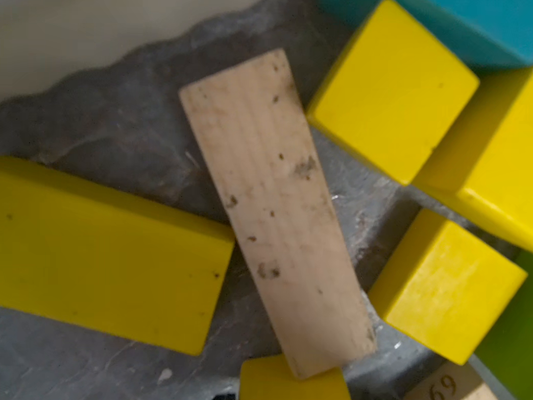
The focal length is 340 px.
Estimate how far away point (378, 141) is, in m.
0.069
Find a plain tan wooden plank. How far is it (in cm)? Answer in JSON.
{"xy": [244, 109], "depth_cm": 7.5}
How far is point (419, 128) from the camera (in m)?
0.069
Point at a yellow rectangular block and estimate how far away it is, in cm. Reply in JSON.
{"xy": [63, 249], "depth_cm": 7.7}
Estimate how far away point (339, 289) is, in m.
0.086
